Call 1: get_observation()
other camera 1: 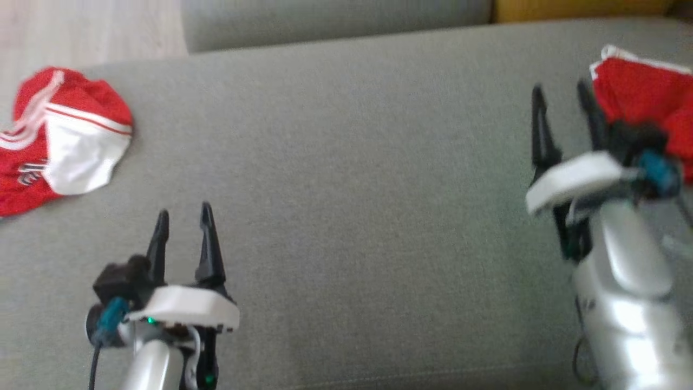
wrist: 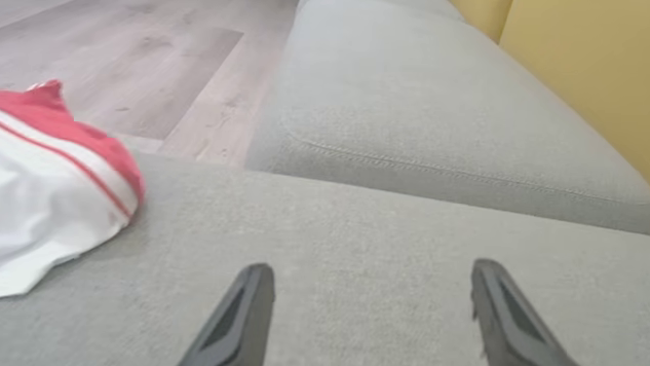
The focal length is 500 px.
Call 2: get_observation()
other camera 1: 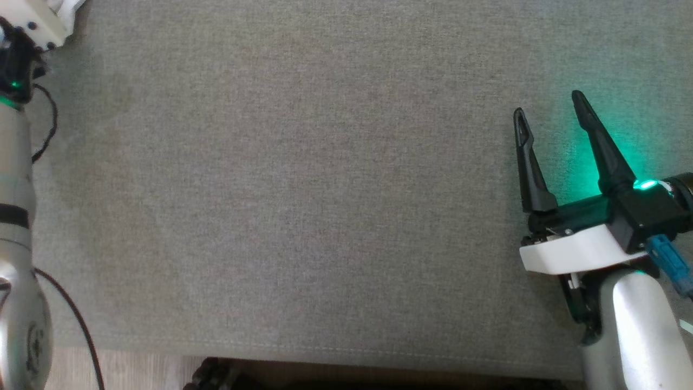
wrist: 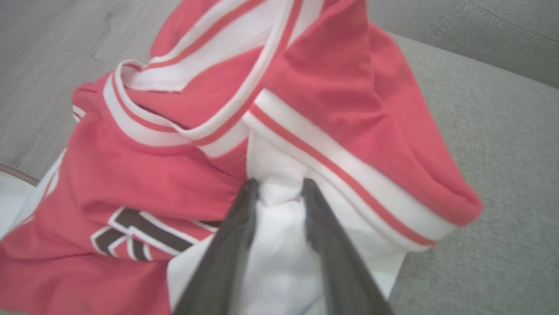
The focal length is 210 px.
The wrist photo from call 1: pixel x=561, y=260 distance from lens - 14.5 inches
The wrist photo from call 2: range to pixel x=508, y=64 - 10.2 inches
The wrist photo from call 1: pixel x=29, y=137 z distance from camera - 12.3 inches
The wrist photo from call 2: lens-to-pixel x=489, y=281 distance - 3.7 inches
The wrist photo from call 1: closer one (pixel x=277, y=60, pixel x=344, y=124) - pixel x=344, y=124
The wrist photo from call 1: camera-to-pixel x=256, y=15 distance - 108.6 inches
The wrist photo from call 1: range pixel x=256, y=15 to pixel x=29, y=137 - 102.1 inches
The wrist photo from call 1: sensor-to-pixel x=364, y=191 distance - 17.6 inches
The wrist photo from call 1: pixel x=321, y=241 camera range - 13.4 inches
